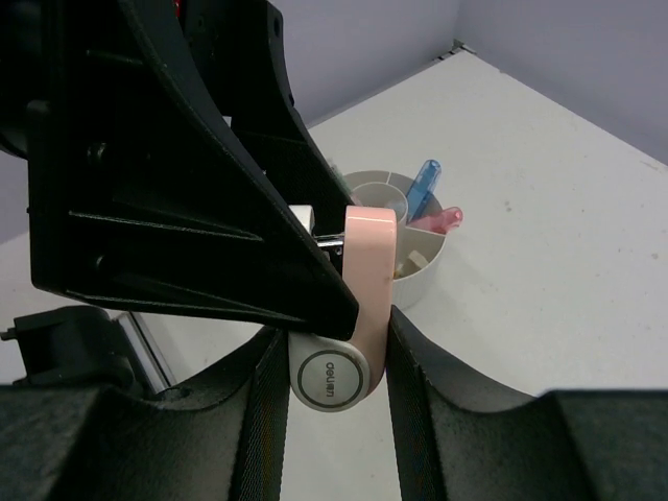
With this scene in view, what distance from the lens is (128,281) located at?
10.5 centimetres

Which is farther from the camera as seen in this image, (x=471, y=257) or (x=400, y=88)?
(x=400, y=88)

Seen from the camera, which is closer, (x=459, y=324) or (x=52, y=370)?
(x=52, y=370)

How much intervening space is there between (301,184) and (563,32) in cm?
66.4

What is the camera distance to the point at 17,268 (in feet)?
1.656

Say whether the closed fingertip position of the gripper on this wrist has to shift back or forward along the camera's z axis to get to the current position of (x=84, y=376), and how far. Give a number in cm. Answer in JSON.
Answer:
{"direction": "forward", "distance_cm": 14.6}

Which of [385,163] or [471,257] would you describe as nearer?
[471,257]

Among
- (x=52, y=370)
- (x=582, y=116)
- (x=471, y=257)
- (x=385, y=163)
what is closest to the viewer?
(x=52, y=370)

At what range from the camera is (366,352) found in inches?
4.98

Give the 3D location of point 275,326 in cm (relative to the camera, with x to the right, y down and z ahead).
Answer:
(-1.8, 1.8, 10.8)

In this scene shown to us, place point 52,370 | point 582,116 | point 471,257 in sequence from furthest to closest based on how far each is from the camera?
point 582,116, point 471,257, point 52,370

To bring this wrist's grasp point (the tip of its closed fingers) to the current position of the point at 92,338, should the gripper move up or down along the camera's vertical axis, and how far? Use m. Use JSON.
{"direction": "down", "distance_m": 0.046}

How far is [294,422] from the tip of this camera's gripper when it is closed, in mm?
296

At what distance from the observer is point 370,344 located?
0.126 metres

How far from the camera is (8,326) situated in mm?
463

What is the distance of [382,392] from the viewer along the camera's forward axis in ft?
1.369

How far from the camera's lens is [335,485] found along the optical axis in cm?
37.2

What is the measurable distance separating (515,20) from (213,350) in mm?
706

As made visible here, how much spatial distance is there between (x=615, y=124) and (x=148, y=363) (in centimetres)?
74.8

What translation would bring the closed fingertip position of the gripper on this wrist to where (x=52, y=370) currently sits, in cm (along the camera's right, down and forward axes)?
(-20.6, 6.3, 14.1)

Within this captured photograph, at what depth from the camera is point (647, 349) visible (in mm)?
435

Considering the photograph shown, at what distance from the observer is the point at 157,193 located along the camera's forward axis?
99 millimetres

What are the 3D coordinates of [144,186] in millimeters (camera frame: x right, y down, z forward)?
(-48, -17, 99)

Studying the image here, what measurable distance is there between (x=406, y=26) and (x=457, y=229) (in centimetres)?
40.8

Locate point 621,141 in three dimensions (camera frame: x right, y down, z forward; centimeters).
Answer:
(42.4, -17.6, 61.7)

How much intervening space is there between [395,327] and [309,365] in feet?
0.095

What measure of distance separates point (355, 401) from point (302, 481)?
0.972ft
